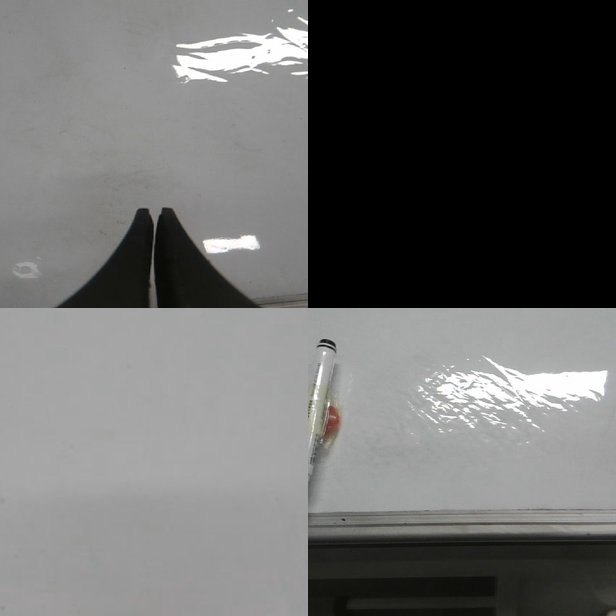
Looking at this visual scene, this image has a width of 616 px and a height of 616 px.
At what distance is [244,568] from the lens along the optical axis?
0.571 feet

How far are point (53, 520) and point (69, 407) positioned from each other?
30mm

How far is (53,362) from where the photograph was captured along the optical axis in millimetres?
190

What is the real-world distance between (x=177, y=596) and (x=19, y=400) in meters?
0.065

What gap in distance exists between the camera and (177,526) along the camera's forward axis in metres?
0.178

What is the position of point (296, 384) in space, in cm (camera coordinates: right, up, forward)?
(3.6, 1.9, 18.3)

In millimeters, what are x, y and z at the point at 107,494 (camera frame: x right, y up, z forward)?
(-12, -8, 181)

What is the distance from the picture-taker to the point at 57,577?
0.177m

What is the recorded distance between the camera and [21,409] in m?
0.188

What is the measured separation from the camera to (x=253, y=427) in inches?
7.16

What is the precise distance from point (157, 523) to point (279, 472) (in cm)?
3.3

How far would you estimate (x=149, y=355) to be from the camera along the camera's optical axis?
18.8 cm

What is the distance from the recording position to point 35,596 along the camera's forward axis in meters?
0.176

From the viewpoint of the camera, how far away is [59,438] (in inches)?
7.29

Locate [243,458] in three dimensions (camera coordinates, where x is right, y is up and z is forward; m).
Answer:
(0.022, 0.001, 0.180)
